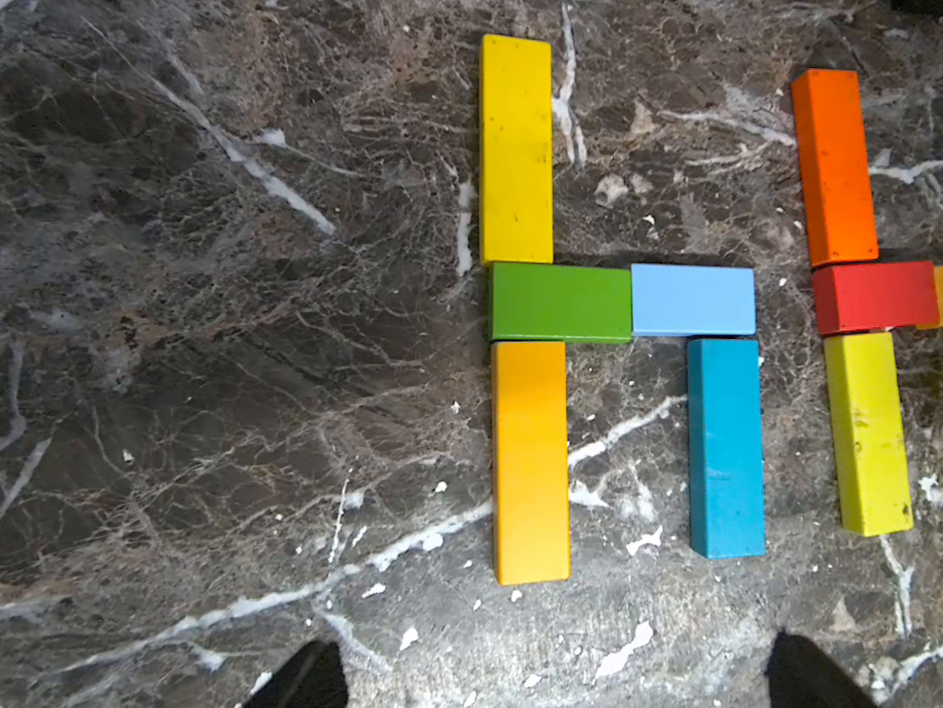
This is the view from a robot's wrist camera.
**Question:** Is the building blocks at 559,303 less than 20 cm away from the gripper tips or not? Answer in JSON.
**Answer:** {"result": true}

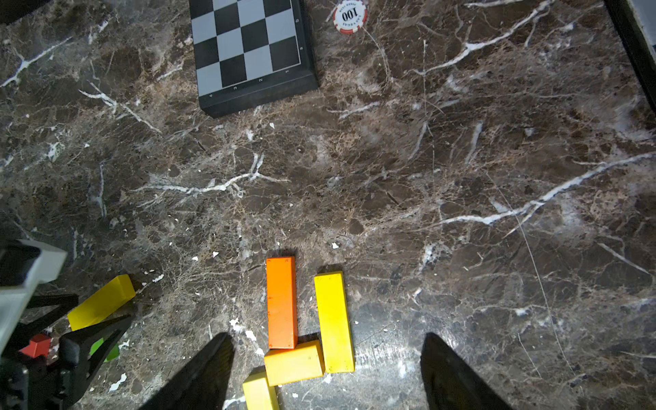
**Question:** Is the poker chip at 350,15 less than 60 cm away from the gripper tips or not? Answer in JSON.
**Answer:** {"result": true}

